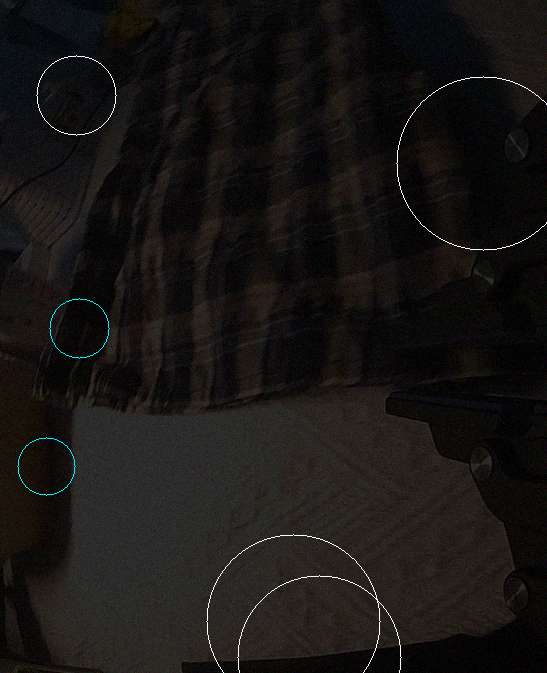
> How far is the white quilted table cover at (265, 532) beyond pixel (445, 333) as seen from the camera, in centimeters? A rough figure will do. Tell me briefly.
Something like 7 centimetres.
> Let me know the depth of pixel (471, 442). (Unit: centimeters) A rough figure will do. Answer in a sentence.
That's 8 centimetres.
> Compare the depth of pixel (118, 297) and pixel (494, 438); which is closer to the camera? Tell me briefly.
Should be pixel (494, 438).
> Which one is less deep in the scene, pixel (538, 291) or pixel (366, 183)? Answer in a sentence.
Pretty sure it's pixel (538, 291).
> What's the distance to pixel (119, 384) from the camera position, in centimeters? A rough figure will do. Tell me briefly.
Roughly 22 centimetres from the viewpoint.
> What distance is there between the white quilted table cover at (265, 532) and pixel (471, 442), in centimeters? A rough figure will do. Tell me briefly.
Around 11 centimetres.
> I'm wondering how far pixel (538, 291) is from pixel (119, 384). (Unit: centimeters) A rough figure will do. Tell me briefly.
Estimated: 21 centimetres.
